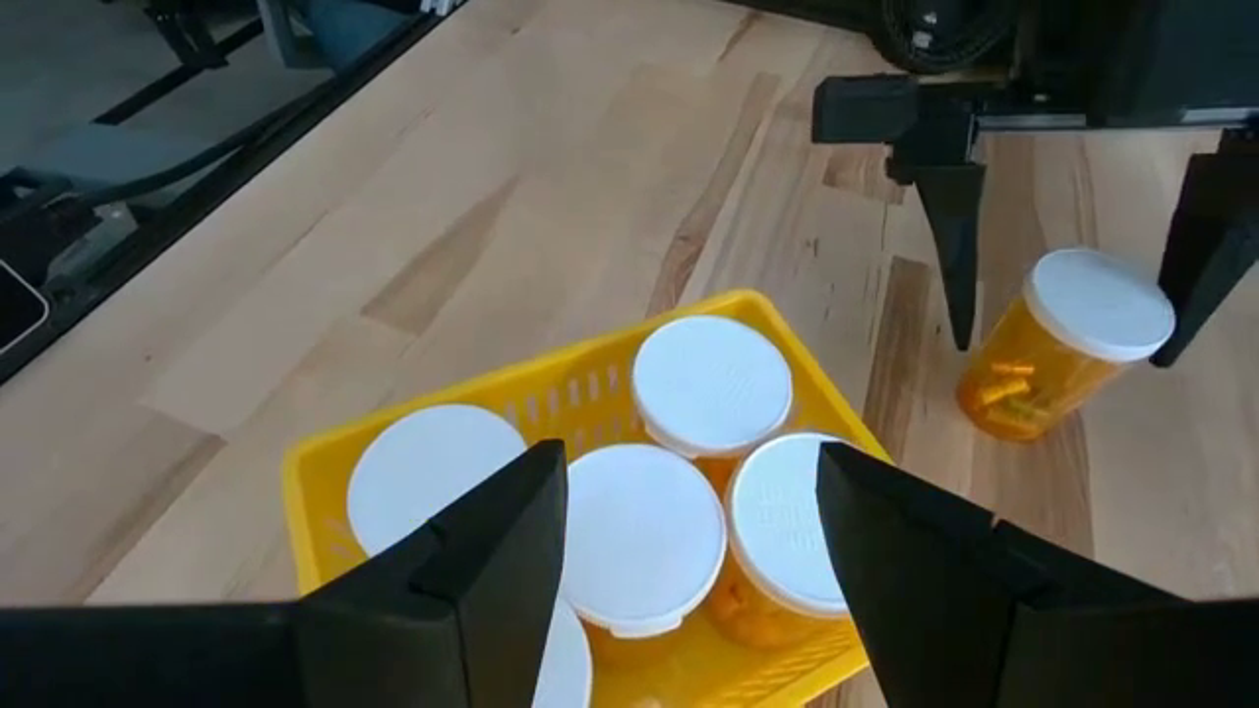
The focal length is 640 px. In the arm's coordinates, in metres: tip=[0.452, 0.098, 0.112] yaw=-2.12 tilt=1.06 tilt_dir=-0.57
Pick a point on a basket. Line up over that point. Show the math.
Basket: pixel (323, 472)
Where the gripper would land: (682, 574)
Gap right in the image ≈ -0.093 m
Gap up in the image ≈ 0.030 m
Image right, in the arm's axes = (cos(yaw), sin(yaw)) = (cos(-2.12), sin(-2.12)) = (-0.522, -0.853)
Image up, in the arm's axes = (-sin(yaw), cos(yaw)) = (0.853, -0.522)
Move = gap right × image right + gap up × image up = -0.093 × (-0.522, -0.853) + 0.030 × (0.853, -0.522) = (0.074, 0.064) m
Target = tip + move = (0.452, 0.098) + (0.074, 0.064) = (0.526, 0.162) m
Distance to move = √(0.074² + 0.064²) = 0.098 m
Lined up before moving (within 0.02 m)? 0.098 ≥ 0.02, so no
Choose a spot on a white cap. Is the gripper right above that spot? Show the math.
White cap: pixel (1106, 303)
Where the gripper would land: (682, 574)
Gap right in the image ≈ 0.145 m
Gap up in the image ≈ 0.092 m
Image right, in the arm's axes = (cos(yaw), sin(yaw)) = (cos(-2.12), sin(-2.12)) = (-0.522, -0.853)
Image up, in the arm's axes = (-sin(yaw), cos(yaw)) = (0.853, -0.522)
Move = gap right × image right + gap up × image up = 0.145 × (-0.522, -0.853) + 0.092 × (0.853, -0.522) = (0.003, -0.172) m
Target = tip + move = (0.452, 0.098) + (0.003, -0.172) = (0.455, -0.074) m
Distance to move = √(0.003² + (-0.172)²) = 0.172 m
Lined up (within 0.02 m)? 0.172 ≥ 0.02, so no
